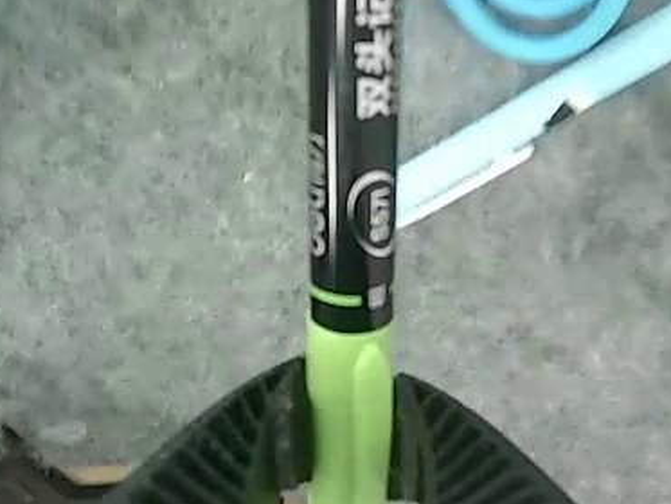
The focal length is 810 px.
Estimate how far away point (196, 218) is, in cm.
20.9
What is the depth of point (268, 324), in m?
0.22
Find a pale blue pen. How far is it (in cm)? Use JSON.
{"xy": [495, 143], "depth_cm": 19.7}
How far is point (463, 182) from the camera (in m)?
0.20
